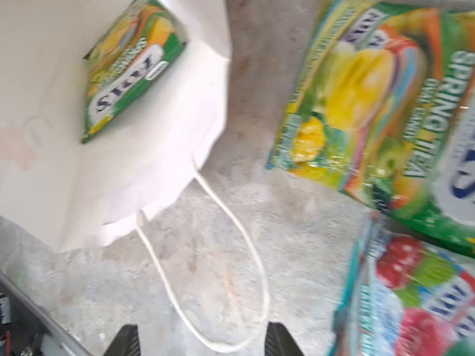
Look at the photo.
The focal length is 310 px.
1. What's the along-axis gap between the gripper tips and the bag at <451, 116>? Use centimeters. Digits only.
11.0
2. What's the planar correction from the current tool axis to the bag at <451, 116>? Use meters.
right: 0.147, then up: 0.028
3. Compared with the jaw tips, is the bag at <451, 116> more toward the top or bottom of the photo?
top
